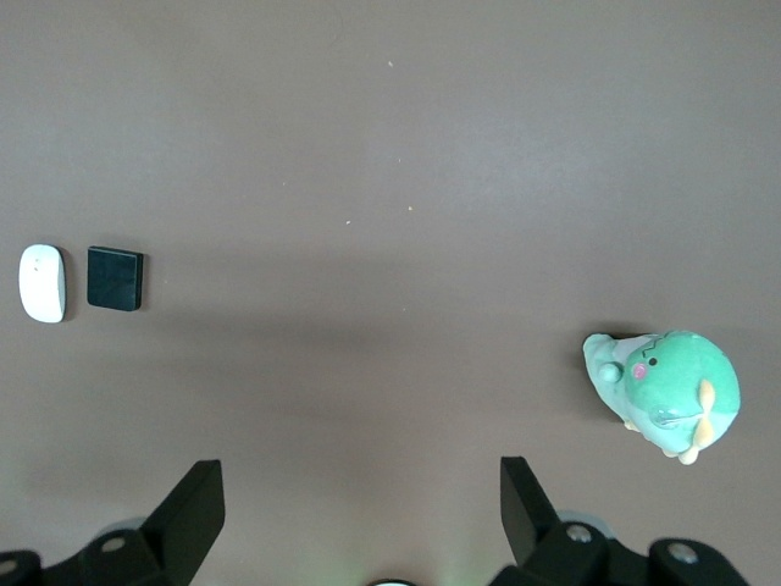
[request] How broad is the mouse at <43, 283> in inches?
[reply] 2.7 inches
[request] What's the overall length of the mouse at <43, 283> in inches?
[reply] 4.4 inches
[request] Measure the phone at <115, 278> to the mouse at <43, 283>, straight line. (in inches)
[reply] 4.5 inches
